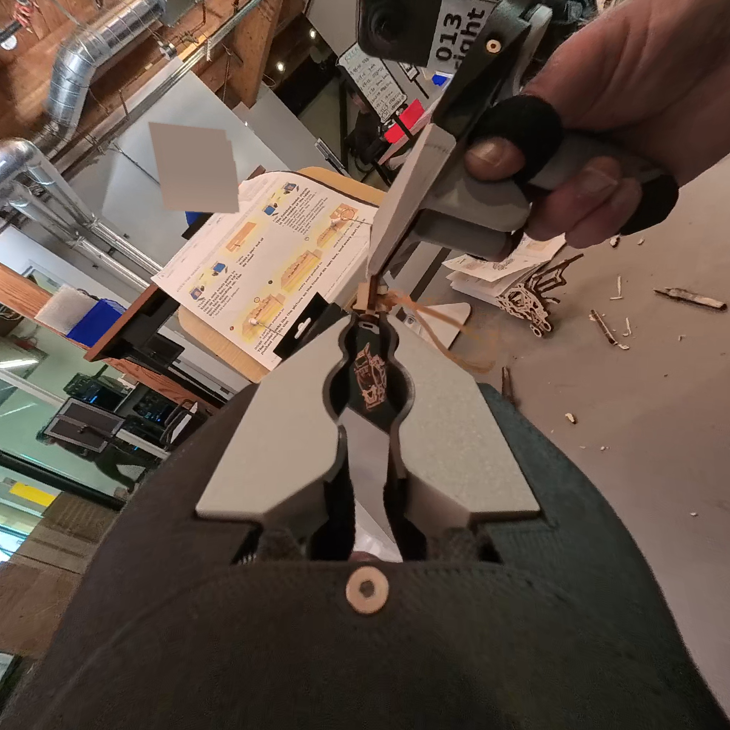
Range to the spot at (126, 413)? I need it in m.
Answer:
3.607m
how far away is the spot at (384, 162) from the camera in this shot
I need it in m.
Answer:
2.692m
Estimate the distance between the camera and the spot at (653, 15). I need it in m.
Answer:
0.123m
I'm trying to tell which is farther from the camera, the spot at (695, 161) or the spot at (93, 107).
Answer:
the spot at (93, 107)
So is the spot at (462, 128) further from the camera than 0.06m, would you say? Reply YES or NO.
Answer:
YES
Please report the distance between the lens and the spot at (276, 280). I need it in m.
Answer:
0.500m
